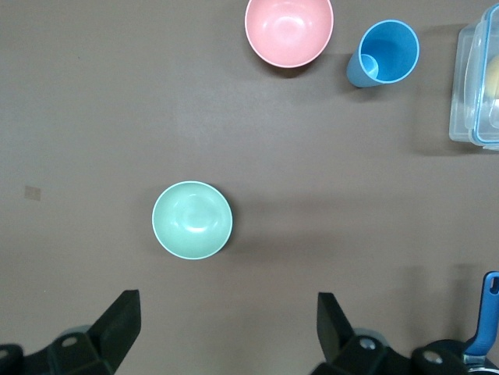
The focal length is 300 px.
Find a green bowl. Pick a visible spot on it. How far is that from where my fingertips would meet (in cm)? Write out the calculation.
Where the fingertips would meet: pixel (231, 298), depth ≈ 16.4 cm
Green bowl: pixel (191, 212), depth ≈ 55.0 cm
Ahead = object depth - fingertip depth = 55.0 - 16.4 = 38.6 cm
Right of the fingertips ≈ -9.8 cm
Down from the fingertips ≈ -1.6 cm
Total distance = sqrt(ahead^2 + right^2 + down^2) = sqrt(38.6^2 + (-9.8)^2 + (-1.6)^2) = 39.9 cm
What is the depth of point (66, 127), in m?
0.540
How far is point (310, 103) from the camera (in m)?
0.525
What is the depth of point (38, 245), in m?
0.572
